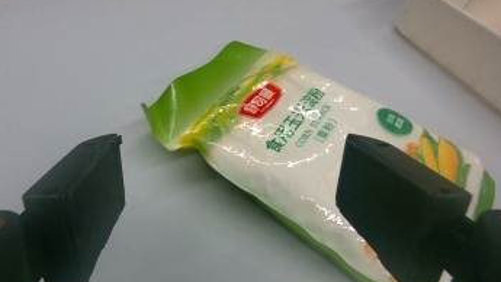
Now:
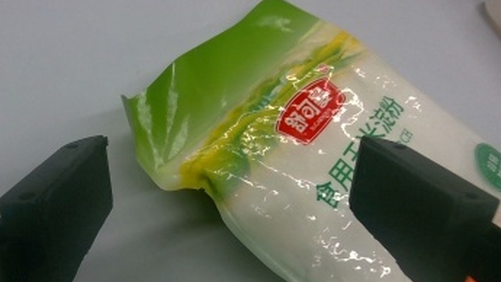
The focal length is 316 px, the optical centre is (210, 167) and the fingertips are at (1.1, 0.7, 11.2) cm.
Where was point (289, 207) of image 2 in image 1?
[249, 154]
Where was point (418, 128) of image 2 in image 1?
[335, 103]
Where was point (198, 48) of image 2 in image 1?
[186, 75]
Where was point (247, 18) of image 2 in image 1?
[217, 56]
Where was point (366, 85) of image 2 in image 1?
[298, 82]
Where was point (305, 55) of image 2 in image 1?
[256, 72]
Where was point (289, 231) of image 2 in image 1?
[251, 168]
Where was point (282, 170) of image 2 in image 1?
[243, 135]
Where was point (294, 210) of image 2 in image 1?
[253, 155]
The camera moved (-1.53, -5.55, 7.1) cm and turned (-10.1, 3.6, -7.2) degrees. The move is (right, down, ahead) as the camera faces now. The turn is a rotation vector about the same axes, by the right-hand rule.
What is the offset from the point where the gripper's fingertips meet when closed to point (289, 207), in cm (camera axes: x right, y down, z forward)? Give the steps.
Same point in image 1: (249, 154)
Lens distortion: small
With the camera's turn undone = (249, 154) rotated by (10.1, -3.6, 7.2) degrees = (234, 101)
Parallax in y = 101 - 207 = -106 px
Pixels from centre = 101 - 167 = -66 px
Depth = (focal length * move down - pixels from centre * move ahead) / parallax = (316 * (-5.55) - (-66) * 7.1) / (-106) = (-1753.8 - (-468.6)) / (-106) = -1285.2 / (-106) = 12.1 cm
Right of the camera = (x - centre x) * depth / focal length = (289 - 210) * 12.1 / 316 = 3.0 cm
Down from the camera = (y - centre y) * depth / focal length = (207 - 167) * 12.1 / 316 = 1.5 cm
Offset = (right, down, depth) - fingertips = (3.0, 1.5, 12.1) - (1.1, 0.7, 11.2) = (1.9, 0.8, 0.9) cm
Is that point where the fingertips would close? maybe
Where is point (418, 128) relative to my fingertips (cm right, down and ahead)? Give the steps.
Same point in image 1: (335, 103)
Lens distortion: small
With the camera's turn undone = (335, 103) rotated by (10.1, -3.6, 7.2) degrees = (329, 60)
Parallax in x = 329 - 418 = -89 px
Pixels from centre = 329 - 210 = 119 px
Depth = (focal length * move right - pixels from centre * move ahead) / parallax = (316 * (-1.53) - 119 * 7.1) / (-89) = (-483.48 - 844.9) / (-89) = -1328.38 / (-89) = 14.9 cm
Right of the camera = (x - centre x) * depth / focal length = (418 - 210) * 14.9 / 316 = 9.8 cm
Down from the camera = (y - centre y) * depth / focal length = (128 - 167) * 14.9 / 316 = -1.8 cm
Offset = (right, down, depth) - fingertips = (9.8, -1.8, 14.9) - (1.1, 0.7, 11.2) = (8.7, -2.5, 3.7) cm
Is that point where the fingertips would close? no
